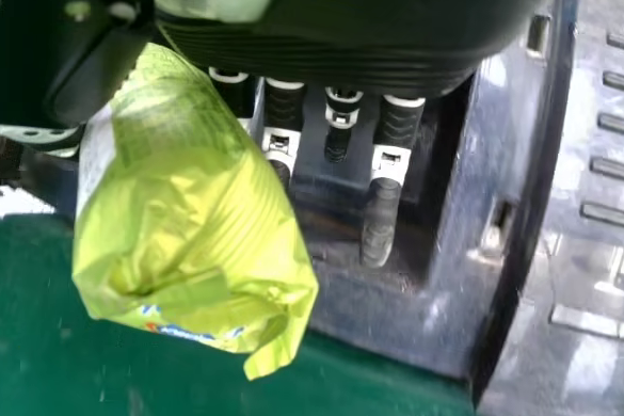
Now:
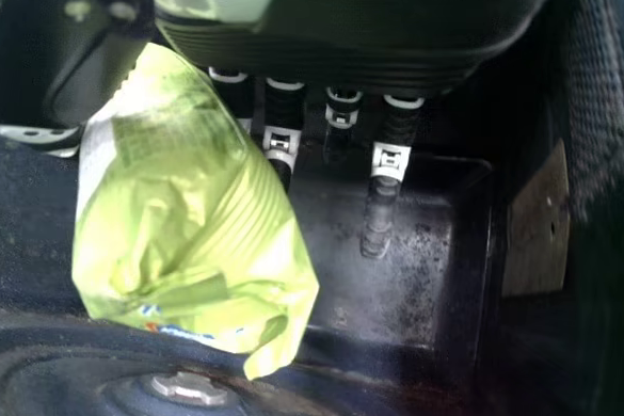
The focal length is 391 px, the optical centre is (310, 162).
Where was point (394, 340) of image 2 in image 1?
[393, 194]
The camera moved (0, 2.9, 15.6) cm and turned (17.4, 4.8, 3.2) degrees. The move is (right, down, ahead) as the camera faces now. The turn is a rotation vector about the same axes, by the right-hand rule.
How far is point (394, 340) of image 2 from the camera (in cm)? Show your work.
Match in image 1: (393, 194)
Lens distortion: too large to triangulate
Depth ≈ 30.6 cm
